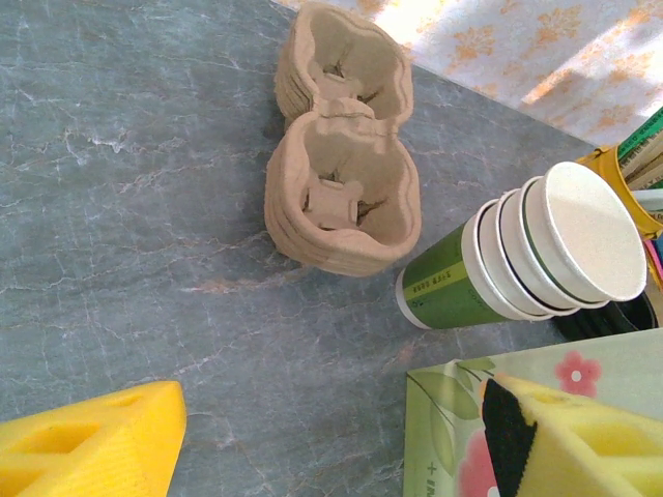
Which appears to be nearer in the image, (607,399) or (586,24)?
(607,399)

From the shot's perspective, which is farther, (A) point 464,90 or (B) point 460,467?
(A) point 464,90

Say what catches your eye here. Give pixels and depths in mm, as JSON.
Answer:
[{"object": "cardboard cup carriers", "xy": [342, 198], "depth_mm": 319}]

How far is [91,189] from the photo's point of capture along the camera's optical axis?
274 mm

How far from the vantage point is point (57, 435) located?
7.3 cm

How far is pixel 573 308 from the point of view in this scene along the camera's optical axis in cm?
24.6

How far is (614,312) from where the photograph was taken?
0.381 m

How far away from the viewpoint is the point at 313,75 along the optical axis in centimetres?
34.3

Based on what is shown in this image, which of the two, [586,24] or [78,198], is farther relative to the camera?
[586,24]

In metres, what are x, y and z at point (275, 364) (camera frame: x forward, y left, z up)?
(0.289, 0.036, -0.082)

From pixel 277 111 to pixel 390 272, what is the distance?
17.8 centimetres

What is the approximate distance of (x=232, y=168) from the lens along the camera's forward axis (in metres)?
0.328

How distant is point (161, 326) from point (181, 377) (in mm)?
35

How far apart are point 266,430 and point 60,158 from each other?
0.751 feet

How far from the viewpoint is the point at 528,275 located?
0.236 meters

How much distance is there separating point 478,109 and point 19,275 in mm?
506

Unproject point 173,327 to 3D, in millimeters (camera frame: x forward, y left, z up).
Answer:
(268, 101, -52)

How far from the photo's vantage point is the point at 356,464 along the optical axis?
291mm
